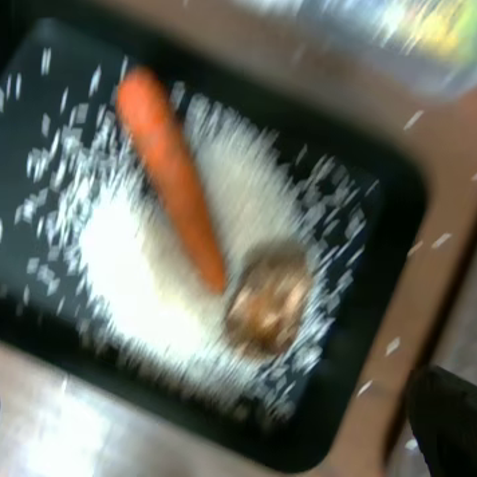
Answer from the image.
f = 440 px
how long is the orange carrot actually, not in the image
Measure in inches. 5.1 inches
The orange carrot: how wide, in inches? 1.0 inches
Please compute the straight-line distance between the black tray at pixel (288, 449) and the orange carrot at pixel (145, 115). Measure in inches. 8.1 inches
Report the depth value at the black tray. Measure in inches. 9.7 inches
